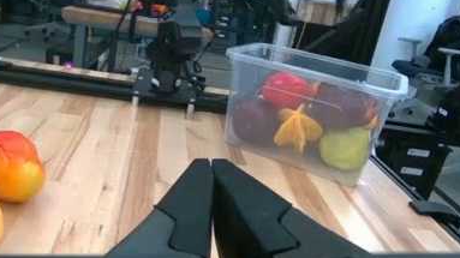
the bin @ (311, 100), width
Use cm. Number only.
22.0
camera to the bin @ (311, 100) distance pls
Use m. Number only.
0.552
